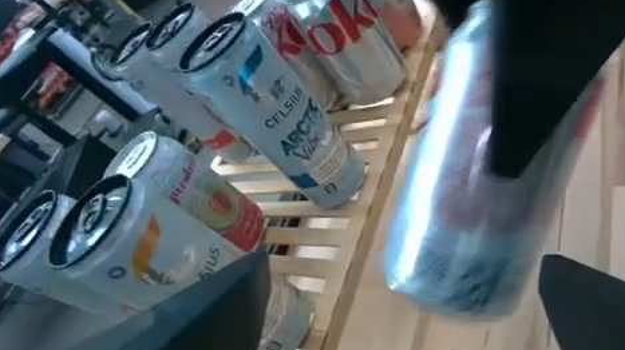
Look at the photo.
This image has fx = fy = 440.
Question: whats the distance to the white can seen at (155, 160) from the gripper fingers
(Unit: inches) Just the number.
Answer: 10.1

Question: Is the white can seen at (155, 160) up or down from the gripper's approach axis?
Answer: down

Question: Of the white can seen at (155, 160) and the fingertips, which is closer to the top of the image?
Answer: the white can seen at (155, 160)

